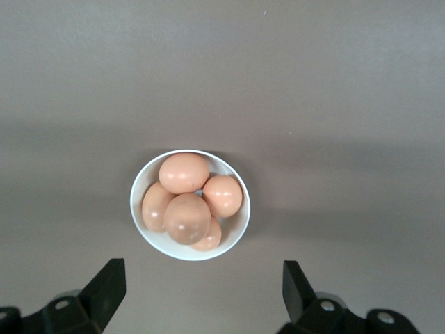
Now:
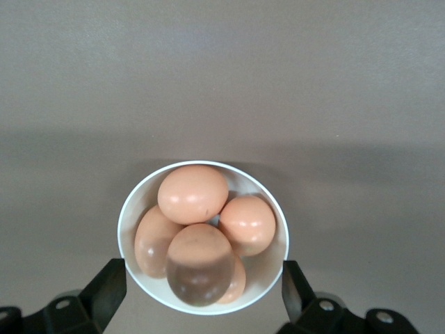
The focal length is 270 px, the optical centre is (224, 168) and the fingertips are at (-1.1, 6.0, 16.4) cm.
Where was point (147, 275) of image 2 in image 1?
[152, 230]
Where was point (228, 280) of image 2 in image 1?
[205, 229]
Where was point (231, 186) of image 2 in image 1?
[212, 169]
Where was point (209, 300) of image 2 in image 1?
[193, 240]
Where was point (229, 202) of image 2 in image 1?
[209, 179]
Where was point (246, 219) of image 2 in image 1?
[220, 190]
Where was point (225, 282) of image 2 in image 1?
[203, 230]
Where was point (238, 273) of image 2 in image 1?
[215, 229]
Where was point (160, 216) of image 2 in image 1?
[161, 188]
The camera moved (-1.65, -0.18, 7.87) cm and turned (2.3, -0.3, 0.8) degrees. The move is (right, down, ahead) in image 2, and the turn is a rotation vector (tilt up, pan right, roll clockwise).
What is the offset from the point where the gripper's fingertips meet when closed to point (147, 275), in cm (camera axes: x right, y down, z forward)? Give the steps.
Match in image 1: (152, 230)
Lens distortion: small
With the camera's turn undone = (152, 230) rotated by (-2.3, 0.3, -0.8) degrees = (154, 242)
Shift in y = 242 - 275 = -33 px
Pixels from centre = 242 - 168 = 74 px
Depth = (focal length · move down - pixels from centre · move ahead) / shift = (270 · (-0.18) - 74 · 7.87) / (-33) = (-48.6 - 582.38) / (-33) = -630.98 / (-33) = 19.1 cm
Right of the camera = (x - centre x) · depth / focal length = (147 - 224) · 19.1 / 270 = -5.4 cm
Down from the camera = (y - centre y) · depth / focal length = (275 - 168) · 19.1 / 270 = 7.6 cm
Offset = (right, down, depth) - fingertips = (-5.4, 7.6, 19.1) - (-1.1, 6.0, 16.4) = (-4.3, 1.6, 2.7) cm
Is that point where the fingertips would close? no
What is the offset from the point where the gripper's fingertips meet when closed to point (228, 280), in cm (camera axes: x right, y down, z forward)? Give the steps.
Match in image 1: (205, 229)
Lens distortion: small
With the camera's turn undone = (205, 229) rotated by (-2.3, 0.3, -0.8) degrees = (207, 241)
Shift in y = 241 - 280 = -39 px
Pixels from centre = 241 - 168 = 73 px
Depth = (focal length · move down - pixels from centre · move ahead) / shift = (270 · (-0.18) - 73 · 7.87) / (-39) = (-48.6 - 574.51) / (-39) = -623.11 / (-39) = 16.0 cm
Right of the camera = (x - centre x) · depth / focal length = (228 - 224) · 16.0 / 270 = 0.2 cm
Down from the camera = (y - centre y) · depth / focal length = (280 - 168) · 16.0 / 270 = 6.6 cm
Offset = (right, down, depth) - fingertips = (0.2, 6.6, 16.0) - (-1.1, 6.0, 16.4) = (1.3, 0.6, -0.4) cm
Is that point where the fingertips would close? yes
